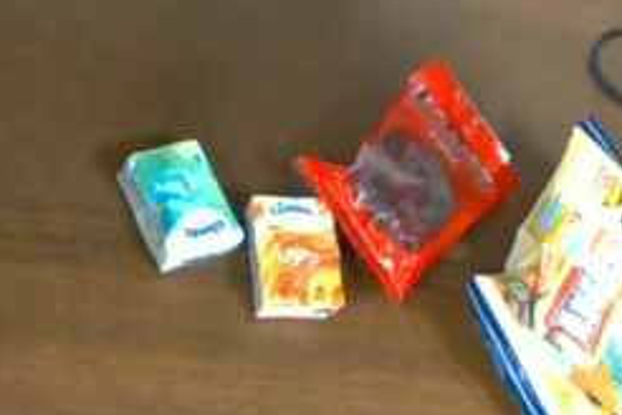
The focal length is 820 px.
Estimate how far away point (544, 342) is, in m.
0.519
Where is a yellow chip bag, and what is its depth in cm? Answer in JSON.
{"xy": [567, 309], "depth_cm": 52.6}
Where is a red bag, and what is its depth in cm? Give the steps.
Pixel: (426, 180)
Endpoints: (377, 126), (459, 236)
Apparent size = sqrt((459 - 377)^2 + (236 - 126)^2) = 137 px
Real size ≈ 9.6 cm
Depth = focal length * real size / apparent size = 820 * 9.6 / 137 = 57.5 cm
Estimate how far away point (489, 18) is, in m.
0.699
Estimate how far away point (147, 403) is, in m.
0.462
